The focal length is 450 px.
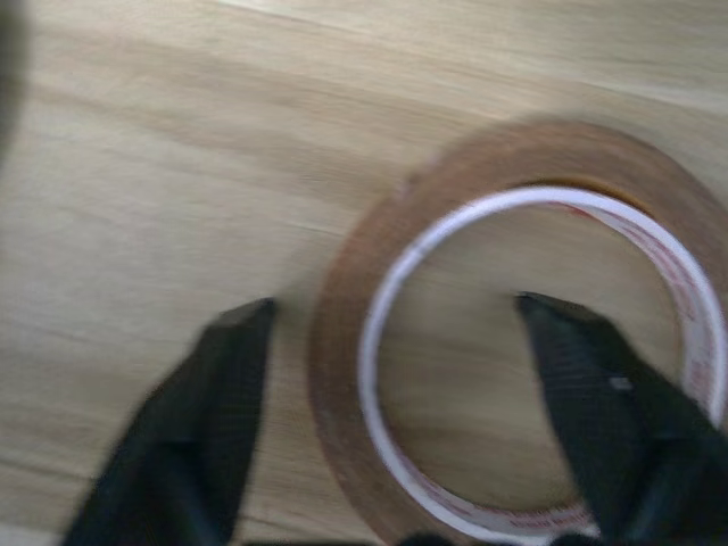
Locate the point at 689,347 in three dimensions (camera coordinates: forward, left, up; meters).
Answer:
(0.108, -0.081, -0.018)

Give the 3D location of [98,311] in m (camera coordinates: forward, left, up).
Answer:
(0.108, 0.063, -0.009)

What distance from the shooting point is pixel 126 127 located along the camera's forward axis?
106mm

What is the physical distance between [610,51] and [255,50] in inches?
3.31

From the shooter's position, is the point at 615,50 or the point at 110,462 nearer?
the point at 110,462

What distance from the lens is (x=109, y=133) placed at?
10.6 cm

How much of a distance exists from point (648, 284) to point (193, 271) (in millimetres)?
111

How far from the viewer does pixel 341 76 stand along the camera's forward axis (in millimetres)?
105

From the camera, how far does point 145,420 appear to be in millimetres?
67

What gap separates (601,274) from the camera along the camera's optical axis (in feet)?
0.354

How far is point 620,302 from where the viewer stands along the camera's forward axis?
0.356 ft

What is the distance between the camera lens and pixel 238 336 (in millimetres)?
82

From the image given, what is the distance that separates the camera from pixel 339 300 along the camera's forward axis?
0.345 ft

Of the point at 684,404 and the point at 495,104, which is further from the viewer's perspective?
the point at 495,104

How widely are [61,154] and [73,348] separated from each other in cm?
4.7

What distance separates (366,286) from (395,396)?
0.090ft

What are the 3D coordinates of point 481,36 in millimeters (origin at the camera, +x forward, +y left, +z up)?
(105, -29, 56)

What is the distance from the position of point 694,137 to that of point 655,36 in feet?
0.084

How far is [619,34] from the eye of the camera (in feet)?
0.344

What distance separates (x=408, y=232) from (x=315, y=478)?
0.062 meters

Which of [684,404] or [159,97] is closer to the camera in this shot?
[684,404]
